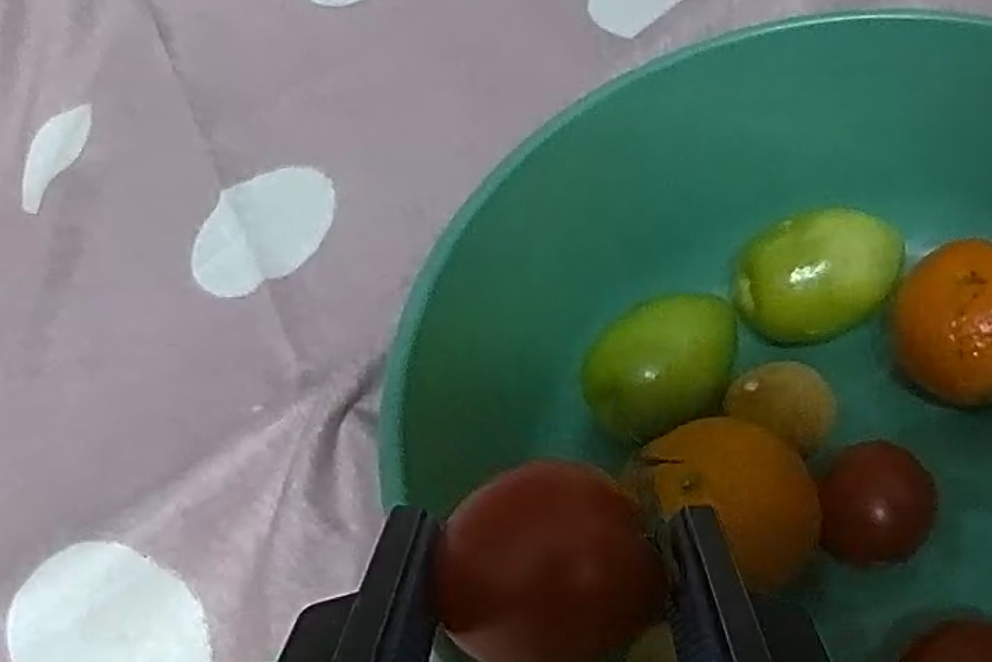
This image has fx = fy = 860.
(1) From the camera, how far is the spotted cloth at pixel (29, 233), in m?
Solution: Close to 0.376 m.
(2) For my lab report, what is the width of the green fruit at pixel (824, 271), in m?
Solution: Roughly 0.034 m.
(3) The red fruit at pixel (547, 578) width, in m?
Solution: Looks like 0.029 m.
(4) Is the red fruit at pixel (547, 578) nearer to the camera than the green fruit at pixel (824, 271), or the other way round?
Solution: The red fruit is closer.
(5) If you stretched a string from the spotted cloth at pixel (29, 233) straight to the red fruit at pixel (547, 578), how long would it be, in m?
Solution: 0.393 m or so.
